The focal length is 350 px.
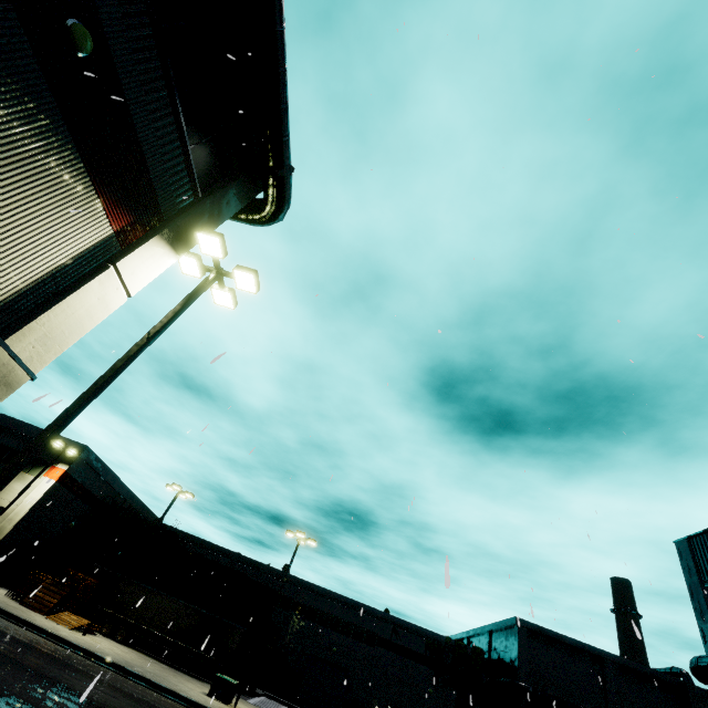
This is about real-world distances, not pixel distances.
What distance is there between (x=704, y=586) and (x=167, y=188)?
30449 mm

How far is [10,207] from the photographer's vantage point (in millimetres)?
5684

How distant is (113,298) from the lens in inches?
307

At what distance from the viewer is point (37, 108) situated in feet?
18.5

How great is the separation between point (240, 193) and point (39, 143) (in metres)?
5.91

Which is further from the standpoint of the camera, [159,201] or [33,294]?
[159,201]

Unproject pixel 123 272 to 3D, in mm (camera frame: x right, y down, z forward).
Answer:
(-5118, -1804, 7855)

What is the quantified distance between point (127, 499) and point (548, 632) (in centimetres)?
5296

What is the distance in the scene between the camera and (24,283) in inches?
244

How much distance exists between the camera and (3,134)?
210 inches

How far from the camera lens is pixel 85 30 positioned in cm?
586

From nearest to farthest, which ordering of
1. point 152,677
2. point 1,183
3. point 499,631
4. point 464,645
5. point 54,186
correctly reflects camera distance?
point 1,183, point 54,186, point 152,677, point 464,645, point 499,631

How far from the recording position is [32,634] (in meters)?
18.4

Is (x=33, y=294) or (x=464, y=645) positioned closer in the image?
(x=33, y=294)

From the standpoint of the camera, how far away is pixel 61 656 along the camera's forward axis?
1653 cm

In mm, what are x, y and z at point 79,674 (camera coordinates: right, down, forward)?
(-11594, 13507, 14930)

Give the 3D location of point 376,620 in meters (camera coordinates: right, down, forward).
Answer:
(2.80, 32.81, 43.66)

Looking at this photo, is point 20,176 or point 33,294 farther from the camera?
point 33,294

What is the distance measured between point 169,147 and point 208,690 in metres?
30.8

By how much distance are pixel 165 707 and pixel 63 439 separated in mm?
26190

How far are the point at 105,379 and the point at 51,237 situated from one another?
2.81 meters

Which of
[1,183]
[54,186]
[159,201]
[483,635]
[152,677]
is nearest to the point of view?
[1,183]

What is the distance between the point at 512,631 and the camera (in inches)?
1822
